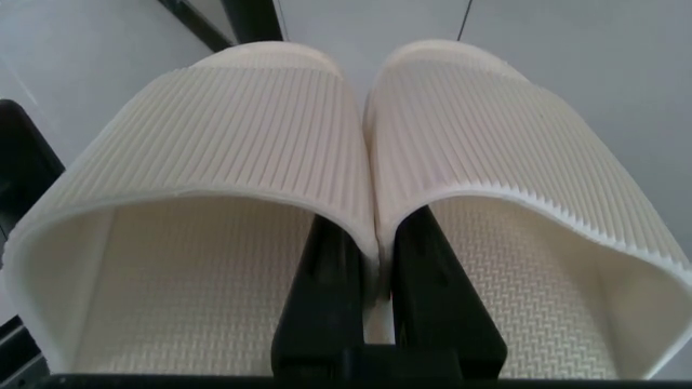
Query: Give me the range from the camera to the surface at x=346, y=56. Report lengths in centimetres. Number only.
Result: 49.8
